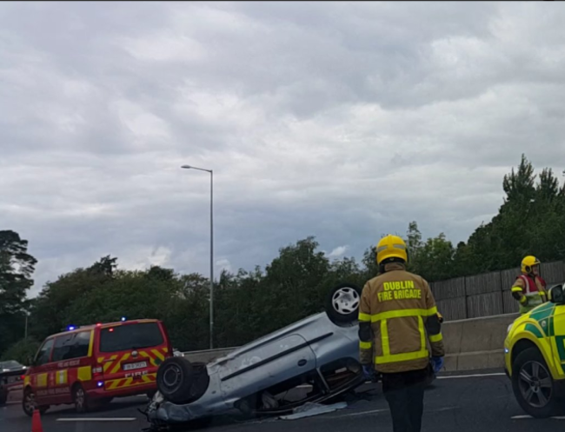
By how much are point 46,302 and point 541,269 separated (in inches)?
897

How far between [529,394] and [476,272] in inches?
821

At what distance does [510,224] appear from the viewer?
30031 mm

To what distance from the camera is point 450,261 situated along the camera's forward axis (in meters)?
30.5

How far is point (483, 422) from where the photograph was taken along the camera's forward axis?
28.0 ft

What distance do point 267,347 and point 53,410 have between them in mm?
9729

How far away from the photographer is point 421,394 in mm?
5992

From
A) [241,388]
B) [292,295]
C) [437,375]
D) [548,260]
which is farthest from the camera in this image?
[292,295]

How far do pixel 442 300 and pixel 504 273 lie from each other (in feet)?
8.43

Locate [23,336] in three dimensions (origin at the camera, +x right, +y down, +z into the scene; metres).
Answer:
(-9.33, 4.35, 29.50)

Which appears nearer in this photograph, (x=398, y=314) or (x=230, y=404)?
(x=398, y=314)

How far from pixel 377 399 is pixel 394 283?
543 cm

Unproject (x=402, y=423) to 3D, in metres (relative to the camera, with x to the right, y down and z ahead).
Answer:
(0.88, 1.51, 5.96)

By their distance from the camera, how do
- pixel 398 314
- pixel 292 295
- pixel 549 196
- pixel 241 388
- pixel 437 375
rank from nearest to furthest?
pixel 398 314 < pixel 241 388 < pixel 437 375 < pixel 292 295 < pixel 549 196

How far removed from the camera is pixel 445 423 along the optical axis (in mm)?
8789

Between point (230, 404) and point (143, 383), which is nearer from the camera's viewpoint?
point (230, 404)

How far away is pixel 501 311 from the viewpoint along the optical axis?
22500 mm

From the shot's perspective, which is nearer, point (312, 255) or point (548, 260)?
point (548, 260)

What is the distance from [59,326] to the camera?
35.6 metres

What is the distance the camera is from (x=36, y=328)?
3180cm

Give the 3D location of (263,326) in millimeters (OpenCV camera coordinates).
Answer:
(-700, 4133, 30703)

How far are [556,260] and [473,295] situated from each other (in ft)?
8.22

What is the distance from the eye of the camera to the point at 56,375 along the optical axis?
54.2 ft
